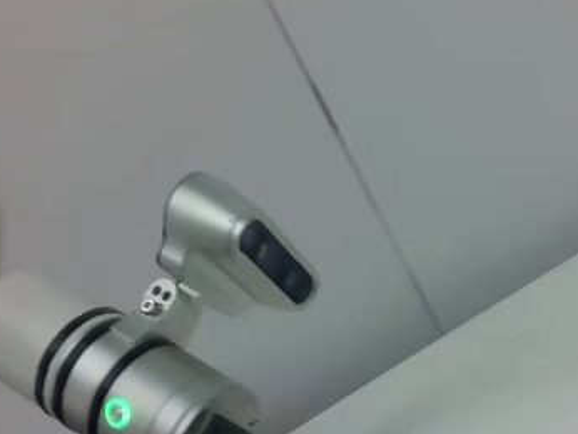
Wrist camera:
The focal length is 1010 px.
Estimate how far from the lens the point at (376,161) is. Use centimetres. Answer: around 91.0 cm
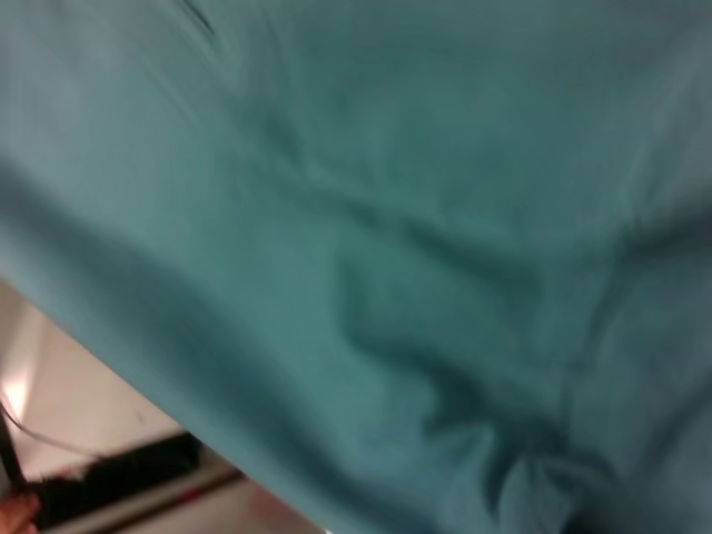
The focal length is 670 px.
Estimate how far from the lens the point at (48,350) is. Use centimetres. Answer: around 73.6 cm
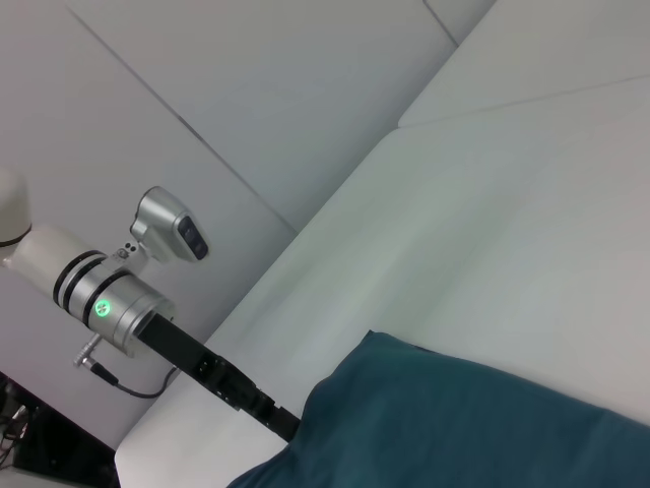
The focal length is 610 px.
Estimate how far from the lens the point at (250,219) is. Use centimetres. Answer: around 92.6 cm
